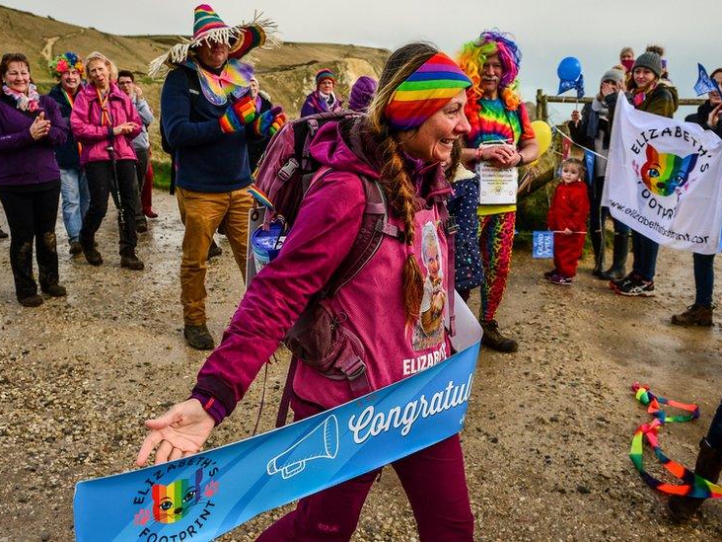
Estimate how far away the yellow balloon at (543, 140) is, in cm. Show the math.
Endpoints: (537, 120), (546, 152)
True size ≈ 27.5 cm
Size in pixels = √((546 − 537)² + (152 − 120)²) = 33 px
Focal length ≈ 640 px
Distance = focal length × true size / size in pixels = 640 × 27.5 / 33 = 533.3 cm
